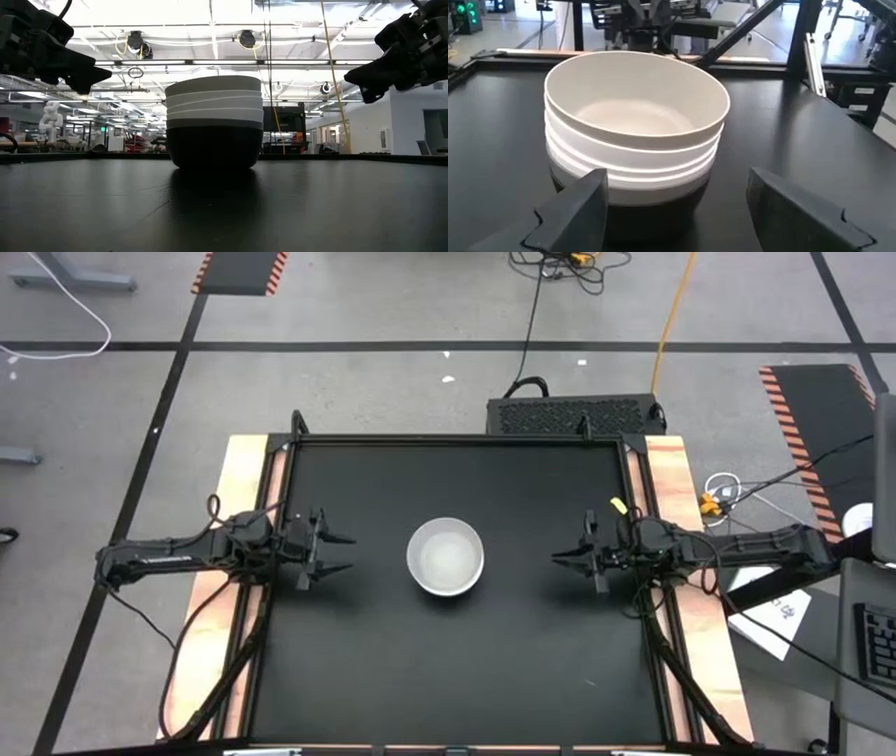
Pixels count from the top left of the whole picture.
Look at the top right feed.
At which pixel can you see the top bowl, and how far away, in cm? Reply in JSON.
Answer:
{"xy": [637, 95], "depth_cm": 35.8}

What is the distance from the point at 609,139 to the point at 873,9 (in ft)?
2.618

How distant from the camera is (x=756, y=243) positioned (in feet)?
1.011

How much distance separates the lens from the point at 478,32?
4766mm

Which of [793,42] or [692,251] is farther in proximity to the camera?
[793,42]

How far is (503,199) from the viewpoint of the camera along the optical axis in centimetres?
33.0

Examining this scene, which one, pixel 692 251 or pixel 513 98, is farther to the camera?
pixel 513 98

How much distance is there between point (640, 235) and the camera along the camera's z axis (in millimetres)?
270

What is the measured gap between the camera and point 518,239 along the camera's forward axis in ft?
0.195

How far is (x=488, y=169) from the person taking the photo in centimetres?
37.4

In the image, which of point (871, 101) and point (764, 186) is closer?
point (764, 186)

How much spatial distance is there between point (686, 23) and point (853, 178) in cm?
80.2

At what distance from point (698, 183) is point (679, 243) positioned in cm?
6.9

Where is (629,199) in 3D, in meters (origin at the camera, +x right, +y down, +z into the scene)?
(-0.033, 0.056, 0.246)

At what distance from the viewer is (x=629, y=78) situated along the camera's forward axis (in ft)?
1.157

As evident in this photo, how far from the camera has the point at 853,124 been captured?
56.3 centimetres

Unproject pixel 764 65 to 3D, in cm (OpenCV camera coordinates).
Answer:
(21.9, -14.4, 80.1)
